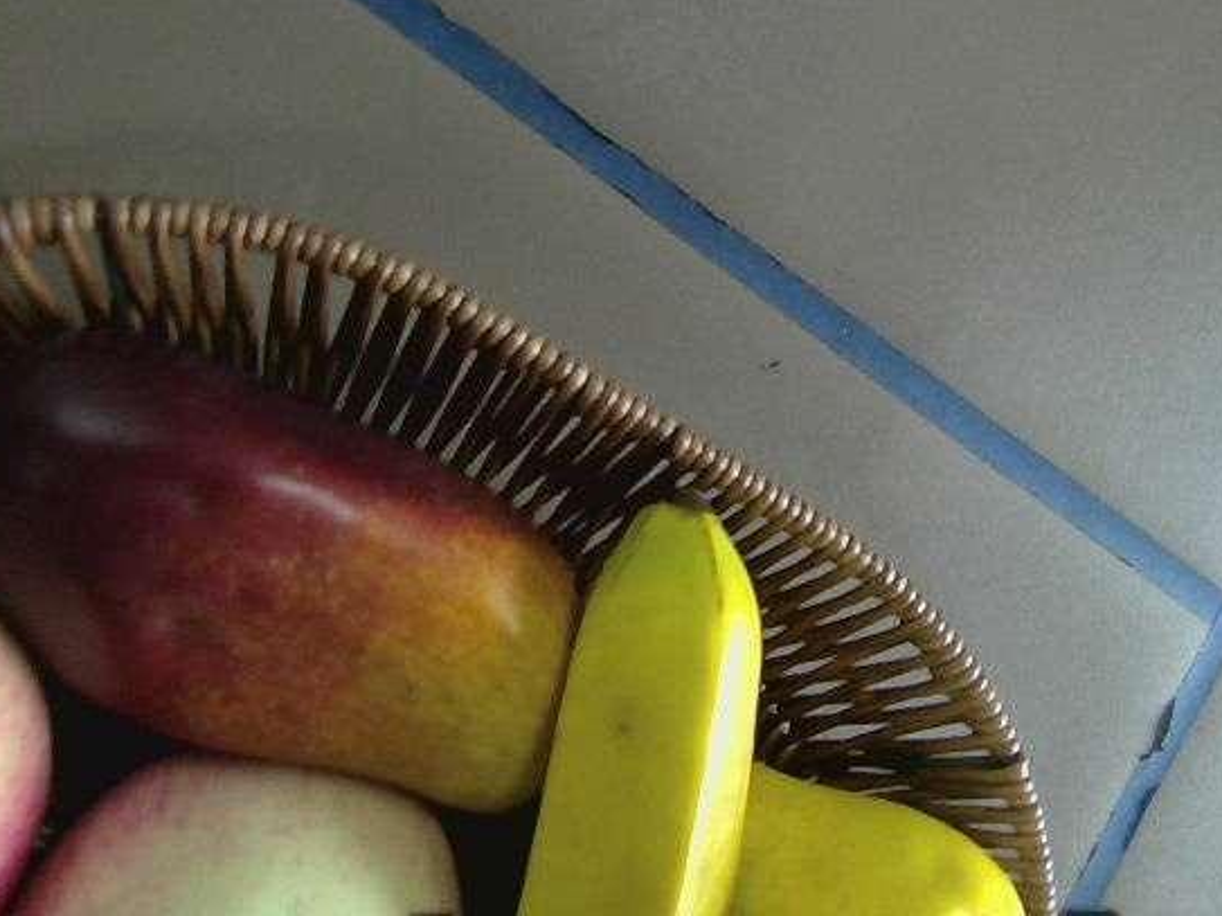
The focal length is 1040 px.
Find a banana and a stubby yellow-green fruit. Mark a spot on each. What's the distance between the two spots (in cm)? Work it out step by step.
Banana: pixel (649, 768), depth ≈ 16.9 cm
Stubby yellow-green fruit: pixel (824, 849), depth ≈ 18.8 cm
Gap across the image ≈ 3.8 cm
Depth gap = 18.8 - 16.9 = 1.9 cm
Total distance = √(gap across the image² + depth gap²) = √(3.8² + 1.9²) = 4.2 cm
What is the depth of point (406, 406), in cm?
21.0
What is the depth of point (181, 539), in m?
0.163
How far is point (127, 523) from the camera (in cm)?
16.2
